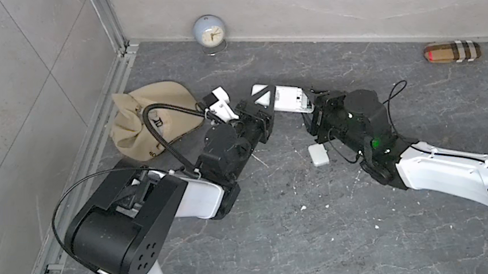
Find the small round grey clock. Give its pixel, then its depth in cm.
(209, 30), 115.9 cm
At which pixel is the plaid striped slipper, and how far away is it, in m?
(460, 51), 1.162 m
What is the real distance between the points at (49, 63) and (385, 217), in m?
0.814
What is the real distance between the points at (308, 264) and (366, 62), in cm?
57.2
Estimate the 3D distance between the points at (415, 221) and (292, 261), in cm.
27.3
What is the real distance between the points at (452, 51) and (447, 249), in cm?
53.6
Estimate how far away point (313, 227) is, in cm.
88.6
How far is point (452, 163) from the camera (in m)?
0.586
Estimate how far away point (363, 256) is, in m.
0.847
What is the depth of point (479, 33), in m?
1.257
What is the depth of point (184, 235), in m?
0.873
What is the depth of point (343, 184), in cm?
94.6
